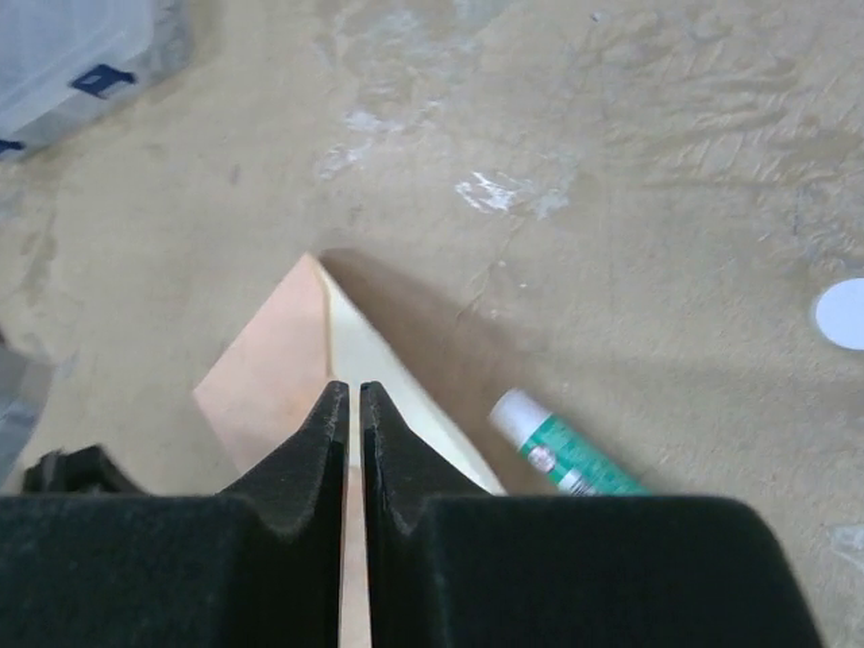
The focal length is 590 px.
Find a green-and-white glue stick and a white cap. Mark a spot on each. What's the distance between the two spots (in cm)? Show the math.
Green-and-white glue stick: pixel (562, 455), depth ≈ 20.4 cm
White cap: pixel (860, 307), depth ≈ 15.7 cm
Gap across the image ≈ 8.2 cm
Depth gap = 20.4 - 15.7 = 4.7 cm
Straight-line distance = √(gap across the image² + depth gap²) = √(8.2² + 4.7²) = 9.5 cm
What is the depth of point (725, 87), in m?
0.190
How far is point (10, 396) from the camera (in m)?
0.172
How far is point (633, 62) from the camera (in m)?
0.204
